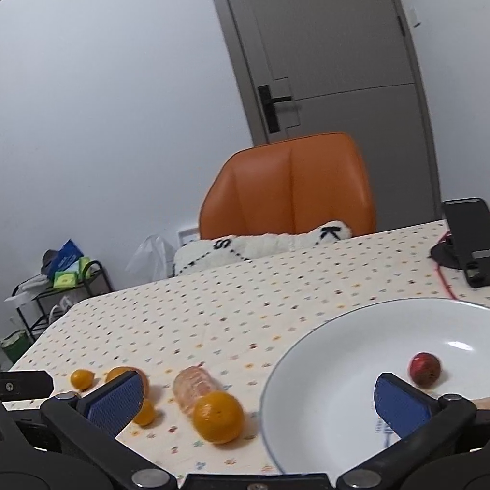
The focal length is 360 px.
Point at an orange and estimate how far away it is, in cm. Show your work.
Pixel: (218, 415)
Endpoints: (206, 394), (230, 441)
Size in pixels = √((230 − 206)² + (441 − 394)²) = 53 px
Physical size ≈ 3.9 cm
Distance from the camera = focal length × physical size ÷ size in pixels = 360 × 3.9 ÷ 53 = 26.5 cm
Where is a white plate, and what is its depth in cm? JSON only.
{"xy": [320, 424], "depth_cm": 24.4}
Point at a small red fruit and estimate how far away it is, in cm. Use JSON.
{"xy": [425, 367], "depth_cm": 23.7}
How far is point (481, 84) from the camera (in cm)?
94.1
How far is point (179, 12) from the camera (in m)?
1.357
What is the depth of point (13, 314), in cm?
191.7
